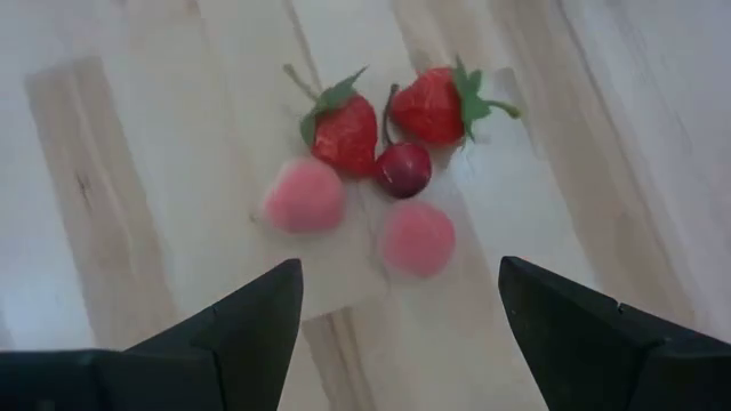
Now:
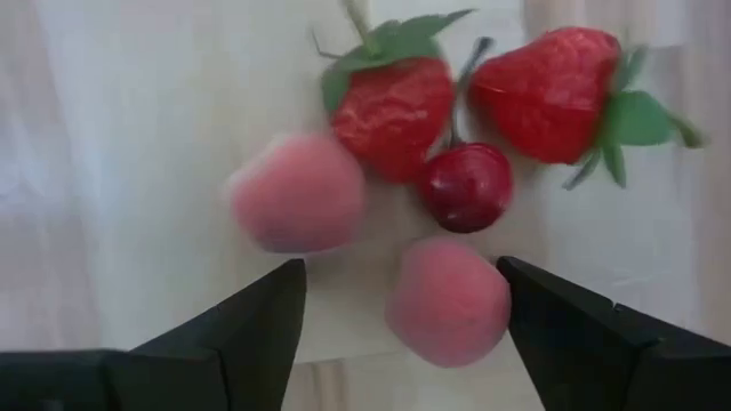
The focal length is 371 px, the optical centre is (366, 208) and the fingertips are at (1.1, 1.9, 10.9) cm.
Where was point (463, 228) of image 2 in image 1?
[407, 194]
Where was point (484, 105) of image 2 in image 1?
[399, 120]
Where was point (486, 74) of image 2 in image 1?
[396, 103]
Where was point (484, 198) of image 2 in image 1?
[415, 172]
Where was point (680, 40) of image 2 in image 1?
[509, 63]
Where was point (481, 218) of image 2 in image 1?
[416, 185]
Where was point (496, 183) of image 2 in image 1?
[419, 163]
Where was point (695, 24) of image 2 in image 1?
[514, 53]
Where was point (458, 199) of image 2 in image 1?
[399, 176]
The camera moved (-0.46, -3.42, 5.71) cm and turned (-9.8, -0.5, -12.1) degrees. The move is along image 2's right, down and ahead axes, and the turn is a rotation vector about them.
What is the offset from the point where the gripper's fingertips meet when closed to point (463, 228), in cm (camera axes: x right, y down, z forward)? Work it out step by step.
Same point in image 1: (407, 194)
Lens distortion: small
Corrected for the turn = (407, 194) rotated by (9.8, 0.5, 12.1) degrees = (420, 139)
Parallax in y = 139 - 228 = -89 px
Pixels from centre = 139 - 208 = -69 px
Depth = (focal length * move down - pixels from centre * move ahead) / parallax = (371 * (-3.42) - (-69) * 5.71) / (-89) = (-1268.82 - (-393.99)) / (-89) = -874.83 / (-89) = 9.8 cm
Right of the camera = (x - centre x) * depth / focal length = (463 - 366) * 9.8 / 371 = 2.6 cm
Down from the camera = (y - centre y) * depth / focal length = (228 - 208) * 9.8 / 371 = 0.5 cm
Offset = (right, down, depth) - fingertips = (2.6, 0.5, 9.8) - (1.1, 1.9, 10.9) = (1.5, -1.4, -1.1) cm
Would the fingertips close on that exact spot? maybe
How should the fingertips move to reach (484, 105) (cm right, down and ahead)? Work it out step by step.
Same point in image 1: (399, 120)
Lens distortion: small
Corrected for the turn = (399, 120) rotated by (9.8, 0.5, 12.1) degrees = (430, 60)
Parallax in x = 430 - 484 = -54 px
Pixels from centre = 430 - 366 = 64 px
Depth = (focal length * move right - pixels from centre * move ahead) / parallax = (371 * (-0.46) - 64 * 5.71) / (-54) = (-170.66 - 365.44) / (-54) = -536.1 / (-54) = 9.9 cm
Right of the camera = (x - centre x) * depth / focal length = (484 - 366) * 9.9 / 371 = 3.1 cm
Down from the camera = (y - centre y) * depth / focal length = (105 - 208) * 9.9 / 371 = -2.7 cm
Offset = (right, down, depth) - fingertips = (3.1, -2.7, 9.9) - (1.1, 1.9, 10.9) = (2.0, -4.6, -1.0) cm
Would the fingertips close on that exact spot? no
